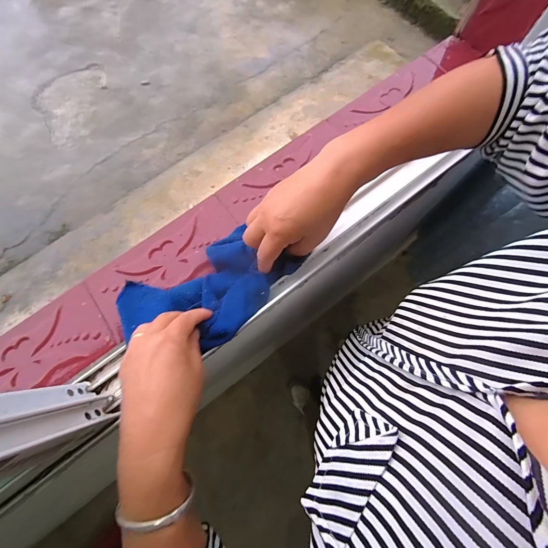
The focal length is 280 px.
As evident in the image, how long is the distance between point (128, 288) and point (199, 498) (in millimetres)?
1287

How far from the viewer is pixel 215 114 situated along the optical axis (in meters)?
1.675

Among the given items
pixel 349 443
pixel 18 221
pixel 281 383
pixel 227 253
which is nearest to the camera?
pixel 349 443

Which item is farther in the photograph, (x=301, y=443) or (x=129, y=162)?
(x=129, y=162)

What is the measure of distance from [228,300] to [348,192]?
6.58 inches

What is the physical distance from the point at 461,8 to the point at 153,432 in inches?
99.59

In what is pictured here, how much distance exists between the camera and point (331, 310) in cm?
127.5

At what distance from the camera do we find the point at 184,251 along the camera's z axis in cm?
36.3

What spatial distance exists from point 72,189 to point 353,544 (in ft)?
6.463

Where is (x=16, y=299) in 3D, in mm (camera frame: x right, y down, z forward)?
(-1249, 125, 1368)

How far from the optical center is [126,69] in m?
1.890

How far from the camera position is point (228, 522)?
120.3 centimetres

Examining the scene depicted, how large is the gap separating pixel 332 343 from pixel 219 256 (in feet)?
3.488

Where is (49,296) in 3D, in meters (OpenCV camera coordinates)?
(-1.087, 0.111, 1.368)

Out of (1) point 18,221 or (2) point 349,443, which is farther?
(1) point 18,221

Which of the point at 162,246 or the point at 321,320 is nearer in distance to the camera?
the point at 162,246

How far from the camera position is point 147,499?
19.4 cm

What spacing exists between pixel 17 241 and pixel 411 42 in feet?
8.713

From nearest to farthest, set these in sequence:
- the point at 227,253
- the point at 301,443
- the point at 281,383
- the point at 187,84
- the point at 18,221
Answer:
the point at 227,253, the point at 301,443, the point at 281,383, the point at 18,221, the point at 187,84

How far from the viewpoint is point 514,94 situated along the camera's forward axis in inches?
9.43

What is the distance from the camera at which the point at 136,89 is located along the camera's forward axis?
1742 millimetres

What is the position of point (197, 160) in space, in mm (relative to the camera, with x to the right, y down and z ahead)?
(-421, -625, 1558)

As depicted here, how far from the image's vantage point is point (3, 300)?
1.364 m
